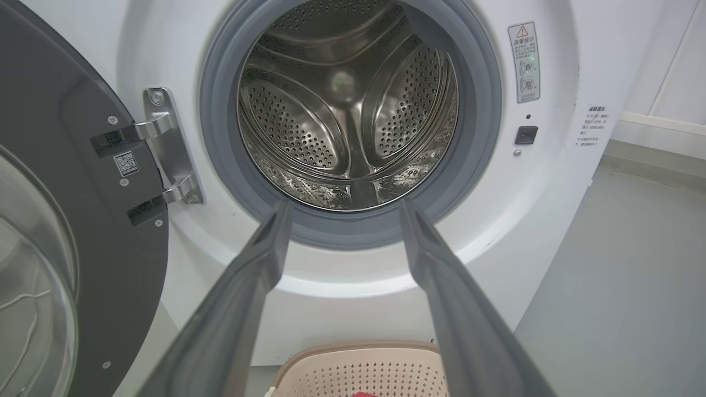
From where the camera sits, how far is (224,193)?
13.80 inches

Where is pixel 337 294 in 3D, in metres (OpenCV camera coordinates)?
(-0.023, 0.164, 0.432)

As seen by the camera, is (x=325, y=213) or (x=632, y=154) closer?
(x=325, y=213)

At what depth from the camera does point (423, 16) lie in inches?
11.35

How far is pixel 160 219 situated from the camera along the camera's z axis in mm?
294

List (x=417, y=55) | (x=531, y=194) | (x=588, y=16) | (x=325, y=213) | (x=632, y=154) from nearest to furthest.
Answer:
(x=588, y=16) < (x=531, y=194) < (x=325, y=213) < (x=417, y=55) < (x=632, y=154)

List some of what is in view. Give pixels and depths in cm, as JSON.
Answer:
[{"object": "drum", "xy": [342, 110], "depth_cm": 68.9}]

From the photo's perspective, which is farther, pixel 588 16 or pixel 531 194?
pixel 531 194

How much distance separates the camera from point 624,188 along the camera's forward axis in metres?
1.107

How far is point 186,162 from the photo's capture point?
321 millimetres

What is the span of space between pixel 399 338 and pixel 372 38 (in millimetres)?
632

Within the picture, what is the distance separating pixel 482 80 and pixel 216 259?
1.332ft

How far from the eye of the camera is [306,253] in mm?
409

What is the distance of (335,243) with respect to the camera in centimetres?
40.2

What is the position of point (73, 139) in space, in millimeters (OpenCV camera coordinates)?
(-228, -43, 213)

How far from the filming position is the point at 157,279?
12.10 inches

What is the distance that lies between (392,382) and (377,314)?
0.461 ft

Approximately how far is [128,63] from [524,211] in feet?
1.594
